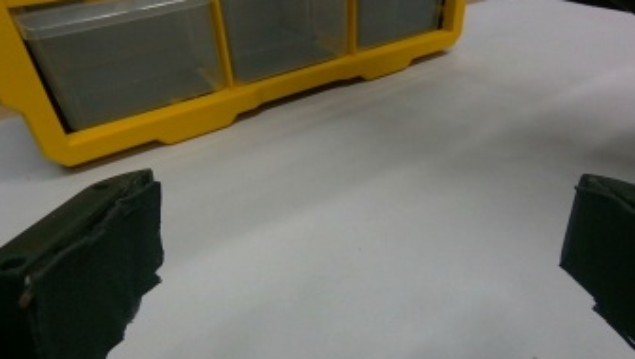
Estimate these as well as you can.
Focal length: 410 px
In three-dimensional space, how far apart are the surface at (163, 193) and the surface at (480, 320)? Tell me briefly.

About 19.5 centimeters apart.

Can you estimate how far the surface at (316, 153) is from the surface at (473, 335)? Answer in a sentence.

My estimate is 15.9 centimeters.

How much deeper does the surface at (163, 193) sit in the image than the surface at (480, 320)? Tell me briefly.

About 8.3 centimeters further away.

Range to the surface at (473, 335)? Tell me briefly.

Around 17.3 centimeters.

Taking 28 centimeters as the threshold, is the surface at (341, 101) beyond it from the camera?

Yes.

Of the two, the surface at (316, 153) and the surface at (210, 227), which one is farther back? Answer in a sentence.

I'd go with the surface at (316, 153).

